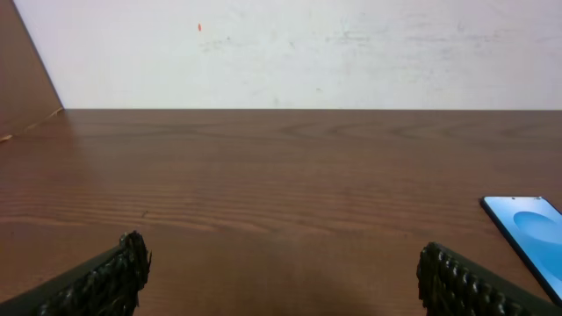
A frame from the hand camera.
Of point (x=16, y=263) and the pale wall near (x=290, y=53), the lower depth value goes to point (x=16, y=263).
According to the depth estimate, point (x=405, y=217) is 337 mm from the camera.
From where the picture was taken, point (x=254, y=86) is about 596 mm away.
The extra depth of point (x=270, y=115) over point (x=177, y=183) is 192 mm.
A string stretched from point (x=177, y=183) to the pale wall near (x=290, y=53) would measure 328 mm.
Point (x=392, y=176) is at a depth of 404 mm.
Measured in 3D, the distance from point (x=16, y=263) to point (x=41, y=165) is 218 mm.
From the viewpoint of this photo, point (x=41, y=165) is 455 mm away.
